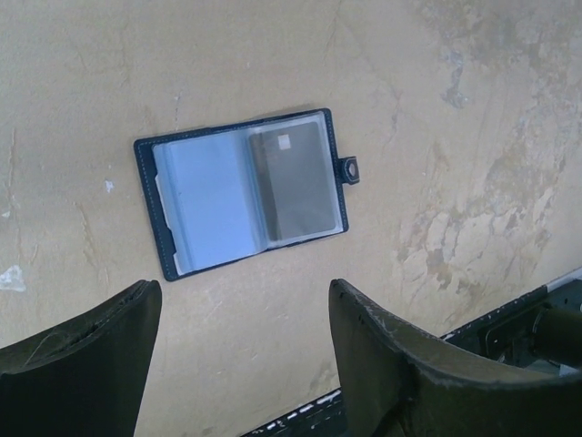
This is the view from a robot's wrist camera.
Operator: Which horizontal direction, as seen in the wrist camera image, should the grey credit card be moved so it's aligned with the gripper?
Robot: left
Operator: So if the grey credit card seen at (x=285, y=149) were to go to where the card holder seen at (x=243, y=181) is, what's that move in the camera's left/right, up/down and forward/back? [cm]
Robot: left: 3.2 / down: 2.5 / back: 0.6
